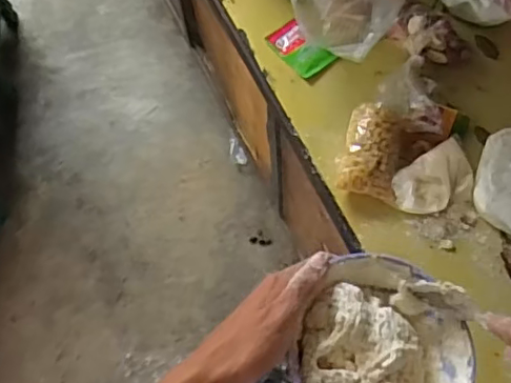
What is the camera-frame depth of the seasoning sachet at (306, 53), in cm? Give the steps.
Edge pixels: (279, 27), (323, 70)
Real span parallel to the image plane ≈ 8.9 cm
Span in the image = √((323 - 279)² + (70 - 27)²) = 62 px
Focal length ≈ 610 px
Depth = focal length · real span / span in the image = 610 · 8.9 / 62 = 87.6 cm
